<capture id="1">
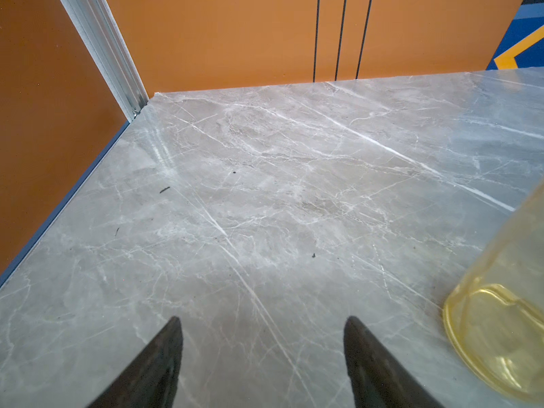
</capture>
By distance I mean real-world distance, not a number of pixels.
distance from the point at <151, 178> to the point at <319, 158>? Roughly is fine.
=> About 0.20 m
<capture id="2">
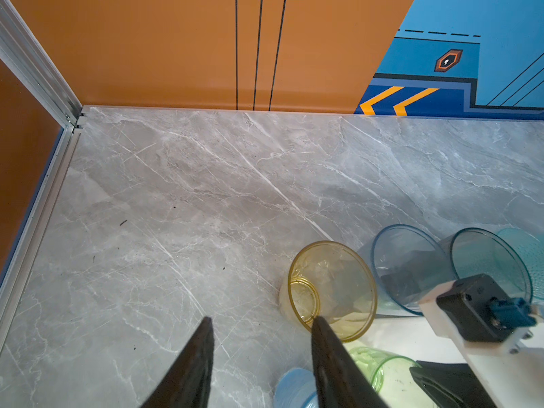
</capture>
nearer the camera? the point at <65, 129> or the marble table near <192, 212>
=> The marble table near <192, 212>
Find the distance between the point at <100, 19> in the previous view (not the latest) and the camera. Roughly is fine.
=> About 0.34 m
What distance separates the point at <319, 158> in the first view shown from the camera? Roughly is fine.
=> About 0.26 m
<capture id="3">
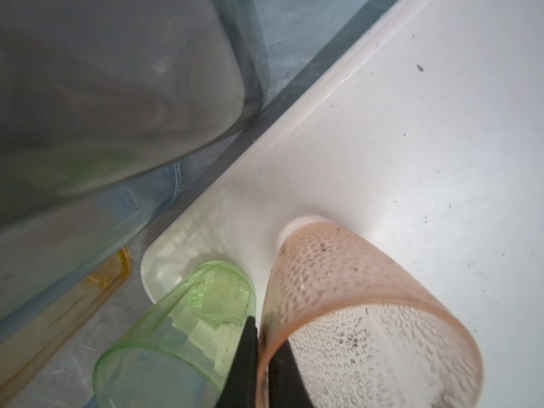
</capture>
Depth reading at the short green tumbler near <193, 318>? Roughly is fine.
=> About 0.11 m
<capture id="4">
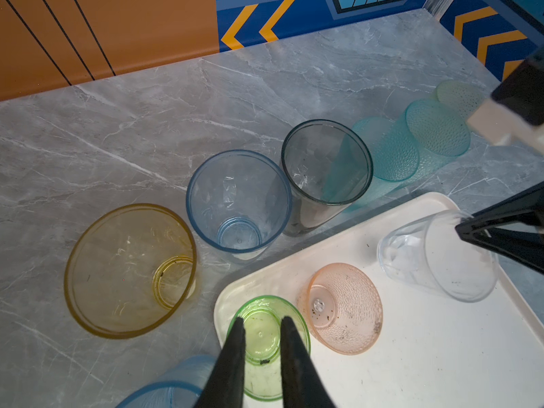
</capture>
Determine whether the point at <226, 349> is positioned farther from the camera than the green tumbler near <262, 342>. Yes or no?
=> No
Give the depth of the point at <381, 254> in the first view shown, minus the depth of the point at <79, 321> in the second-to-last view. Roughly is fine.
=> 0.04 m
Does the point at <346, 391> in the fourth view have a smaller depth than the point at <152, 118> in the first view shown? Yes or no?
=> Yes
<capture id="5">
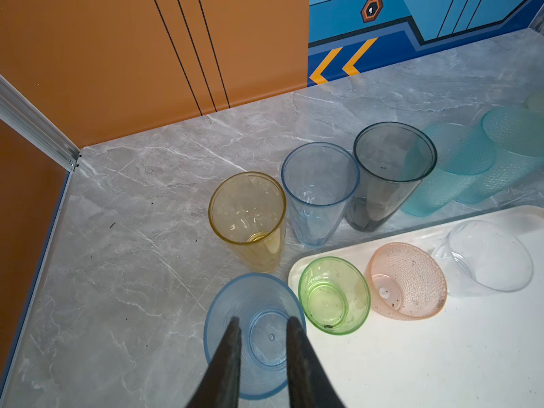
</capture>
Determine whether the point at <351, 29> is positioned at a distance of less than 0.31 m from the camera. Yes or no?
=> No
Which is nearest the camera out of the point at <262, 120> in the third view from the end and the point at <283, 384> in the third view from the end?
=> The point at <283, 384> in the third view from the end
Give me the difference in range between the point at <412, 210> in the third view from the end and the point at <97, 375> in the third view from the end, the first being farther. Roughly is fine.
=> About 0.03 m
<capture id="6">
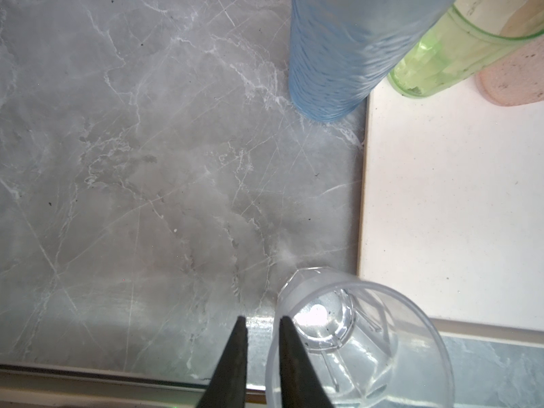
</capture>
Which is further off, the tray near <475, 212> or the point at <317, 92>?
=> The tray near <475, 212>
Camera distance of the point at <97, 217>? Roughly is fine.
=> About 0.20 m
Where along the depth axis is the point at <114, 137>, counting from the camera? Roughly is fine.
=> About 0.20 m
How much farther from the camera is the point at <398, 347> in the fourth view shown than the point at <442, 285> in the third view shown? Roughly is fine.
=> 0.14 m
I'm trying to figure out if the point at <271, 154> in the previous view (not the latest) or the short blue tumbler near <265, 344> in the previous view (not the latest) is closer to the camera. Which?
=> The short blue tumbler near <265, 344> in the previous view (not the latest)
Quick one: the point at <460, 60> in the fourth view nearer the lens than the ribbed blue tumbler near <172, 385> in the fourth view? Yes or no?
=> No
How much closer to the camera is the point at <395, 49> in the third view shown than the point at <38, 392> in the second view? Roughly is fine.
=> 0.15 m
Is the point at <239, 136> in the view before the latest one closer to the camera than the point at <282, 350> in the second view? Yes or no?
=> No
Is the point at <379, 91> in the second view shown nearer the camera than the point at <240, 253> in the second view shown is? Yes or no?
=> No
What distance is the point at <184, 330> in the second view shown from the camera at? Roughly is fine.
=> About 0.30 m
